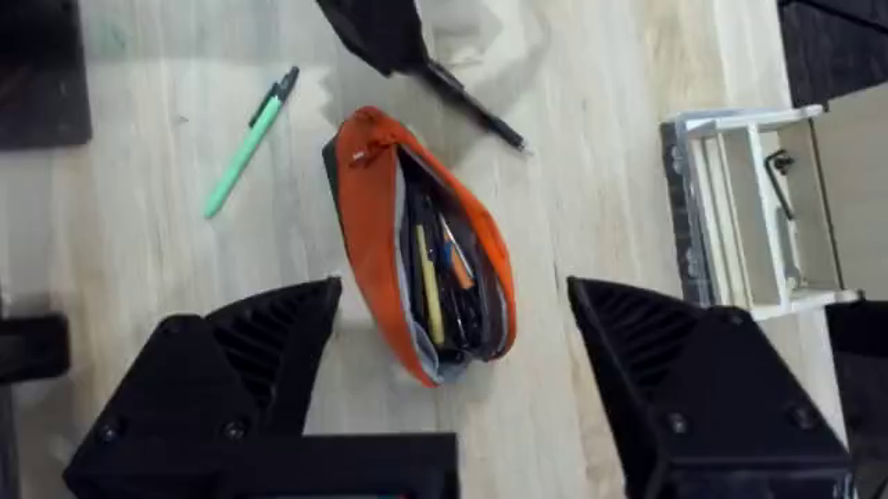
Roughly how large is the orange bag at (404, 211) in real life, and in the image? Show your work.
Real span ≈ 21.9 cm
Opposite edges: (355, 113), (478, 358)
Apparent span = sqrt((478 - 355)^2 + (358 - 113)^2) = 274 px
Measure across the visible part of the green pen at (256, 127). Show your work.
Real span ≈ 14.7 cm
Opposite edges: (204, 215), (294, 66)
Apparent span = sqrt((294 - 204)^2 + (215 - 66)^2) = 174 px
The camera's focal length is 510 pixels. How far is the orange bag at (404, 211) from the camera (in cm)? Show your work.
Depth = focal length * real span / apparent span = 510 * 21.9 / 274 = 40.8 cm
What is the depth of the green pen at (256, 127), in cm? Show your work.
Depth = focal length * real span / apparent span = 510 * 14.7 / 174 = 43.1 cm
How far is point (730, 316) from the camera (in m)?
0.136
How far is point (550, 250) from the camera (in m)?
0.489
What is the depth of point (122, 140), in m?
0.408
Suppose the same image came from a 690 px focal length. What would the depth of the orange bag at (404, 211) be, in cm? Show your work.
Depth = focal length * real span / apparent span = 690 * 21.9 / 274 = 55.1 cm
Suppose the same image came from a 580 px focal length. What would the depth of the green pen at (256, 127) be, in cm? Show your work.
Depth = focal length * real span / apparent span = 580 * 14.7 / 174 = 49.0 cm
